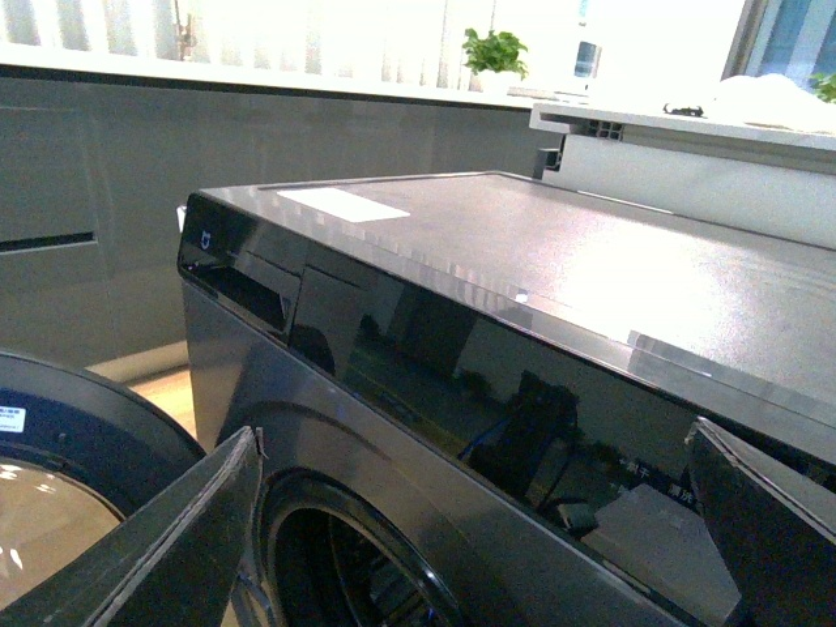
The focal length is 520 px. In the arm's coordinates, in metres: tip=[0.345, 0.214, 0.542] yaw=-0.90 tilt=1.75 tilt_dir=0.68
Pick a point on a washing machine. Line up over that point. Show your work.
Washing machine: at (524, 274)
Going straight down, the gripper lands at: (429, 623)
Offset right in the picture ≈ 0.073 m
Offset up in the picture ≈ 0.274 m
Picture right, in the arm's axes = (cos(yaw), sin(yaw)) = (cos(-0.90), sin(-0.90)) = (0.622, -0.783)
Picture up, in the arm's axes = (-sin(yaw), cos(yaw)) = (0.783, 0.622)
Move = offset right * picture right + offset up * picture up = 0.073 * (0.622, -0.783) + 0.274 * (0.783, 0.622) = (0.260, 0.113) m
Target = tip + move = (0.345, 0.214) + (0.260, 0.113) = (0.605, 0.327) m
Length of the move = sqrt(0.260^2 + 0.113^2) = 0.283 m
Lined up already (within 0.02 m)? 0.283 >= 0.02, so no
